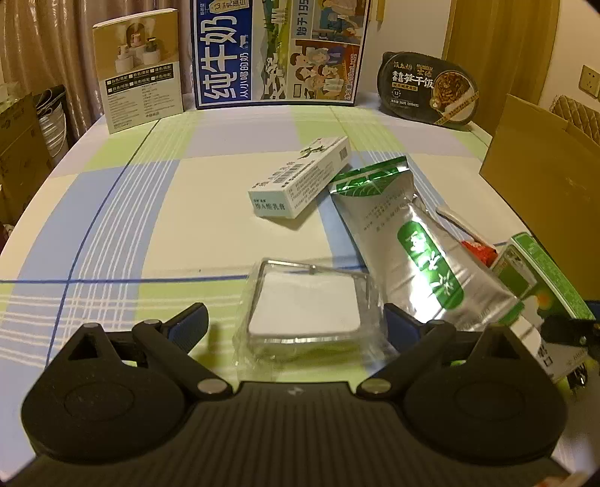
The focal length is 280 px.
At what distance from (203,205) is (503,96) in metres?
0.881

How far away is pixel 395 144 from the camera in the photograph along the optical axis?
0.361 meters

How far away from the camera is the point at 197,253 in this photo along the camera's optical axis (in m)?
0.205

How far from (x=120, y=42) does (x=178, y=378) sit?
43.3 centimetres

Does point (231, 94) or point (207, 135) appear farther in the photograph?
point (231, 94)

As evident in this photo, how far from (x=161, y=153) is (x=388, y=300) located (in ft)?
0.997

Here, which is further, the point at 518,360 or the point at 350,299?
the point at 350,299

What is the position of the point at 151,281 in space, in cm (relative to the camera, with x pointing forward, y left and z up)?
(18.3, 10.4, -3.1)

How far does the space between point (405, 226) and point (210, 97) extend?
1.250 ft

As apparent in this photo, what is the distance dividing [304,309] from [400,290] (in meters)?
0.064

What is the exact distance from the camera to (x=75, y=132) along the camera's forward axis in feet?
3.295

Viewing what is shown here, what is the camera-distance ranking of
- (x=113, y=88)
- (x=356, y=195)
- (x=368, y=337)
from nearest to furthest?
(x=368, y=337), (x=356, y=195), (x=113, y=88)

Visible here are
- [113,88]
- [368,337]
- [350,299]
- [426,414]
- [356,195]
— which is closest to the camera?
[426,414]

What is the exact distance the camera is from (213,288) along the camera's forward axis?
18.5cm

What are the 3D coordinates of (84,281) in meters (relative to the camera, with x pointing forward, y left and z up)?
(0.175, 0.166, -0.034)

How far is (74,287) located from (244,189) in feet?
0.589

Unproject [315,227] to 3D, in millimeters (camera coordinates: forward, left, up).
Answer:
(233, -17, 9)

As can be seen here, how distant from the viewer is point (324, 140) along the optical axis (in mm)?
294

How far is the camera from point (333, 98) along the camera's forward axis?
443 millimetres

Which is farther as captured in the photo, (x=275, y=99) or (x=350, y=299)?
(x=275, y=99)

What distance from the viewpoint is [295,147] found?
1.080 feet

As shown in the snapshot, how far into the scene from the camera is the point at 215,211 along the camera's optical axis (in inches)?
9.46

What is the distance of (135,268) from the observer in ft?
0.621
